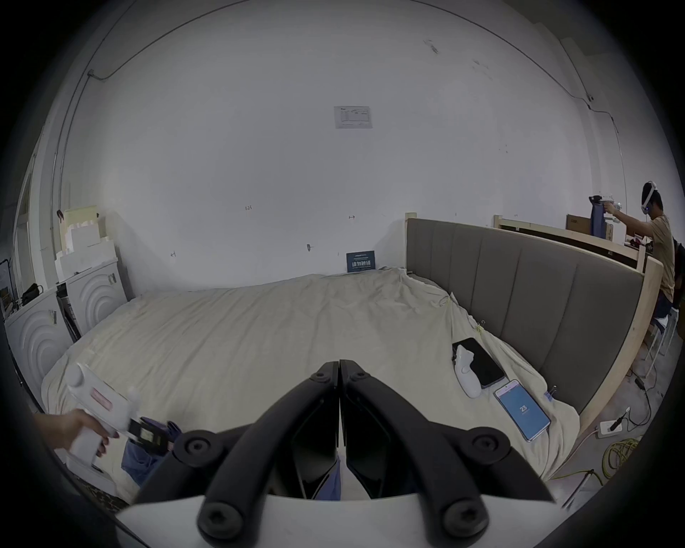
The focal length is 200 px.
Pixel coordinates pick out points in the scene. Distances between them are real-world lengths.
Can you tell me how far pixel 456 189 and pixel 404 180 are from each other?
16.06 inches

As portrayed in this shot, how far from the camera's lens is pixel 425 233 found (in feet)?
2.921

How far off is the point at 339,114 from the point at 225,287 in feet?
4.291

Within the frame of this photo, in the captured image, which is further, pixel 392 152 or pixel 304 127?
pixel 392 152

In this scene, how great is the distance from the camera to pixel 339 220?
1.166 meters

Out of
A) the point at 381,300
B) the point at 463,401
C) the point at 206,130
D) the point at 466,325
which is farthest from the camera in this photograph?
the point at 206,130

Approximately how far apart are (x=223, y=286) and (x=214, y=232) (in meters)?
0.357

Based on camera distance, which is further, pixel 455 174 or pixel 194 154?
pixel 455 174

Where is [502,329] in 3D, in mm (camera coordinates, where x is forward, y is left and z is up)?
(425, -431, -148)

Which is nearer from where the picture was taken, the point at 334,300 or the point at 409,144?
the point at 334,300

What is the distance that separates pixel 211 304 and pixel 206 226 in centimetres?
53.7

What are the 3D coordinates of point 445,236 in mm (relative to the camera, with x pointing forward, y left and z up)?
(722, -401, 148)

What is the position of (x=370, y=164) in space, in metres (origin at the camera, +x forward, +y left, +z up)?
(1.084, -0.165, 0.655)

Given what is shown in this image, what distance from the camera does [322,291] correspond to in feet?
3.126

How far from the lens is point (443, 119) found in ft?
3.316

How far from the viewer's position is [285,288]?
3.405 ft

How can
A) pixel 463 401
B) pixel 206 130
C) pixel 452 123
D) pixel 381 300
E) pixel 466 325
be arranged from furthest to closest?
pixel 452 123
pixel 206 130
pixel 381 300
pixel 466 325
pixel 463 401

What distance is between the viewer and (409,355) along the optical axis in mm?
476

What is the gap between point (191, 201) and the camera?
1.007 metres

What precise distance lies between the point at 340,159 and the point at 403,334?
3.277 feet

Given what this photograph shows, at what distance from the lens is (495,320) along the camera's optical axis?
45.7 cm

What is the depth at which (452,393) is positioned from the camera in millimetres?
343

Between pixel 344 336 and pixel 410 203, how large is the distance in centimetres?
95.9
